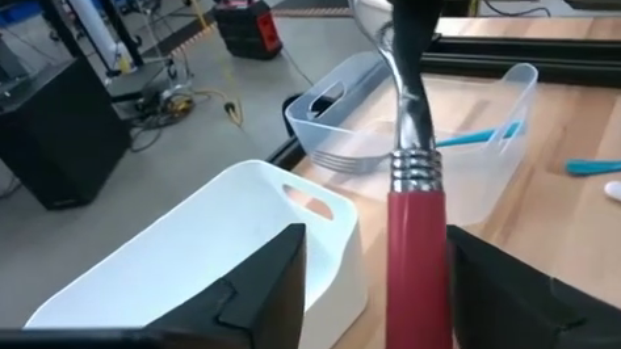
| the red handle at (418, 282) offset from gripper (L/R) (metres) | 0.008 right |
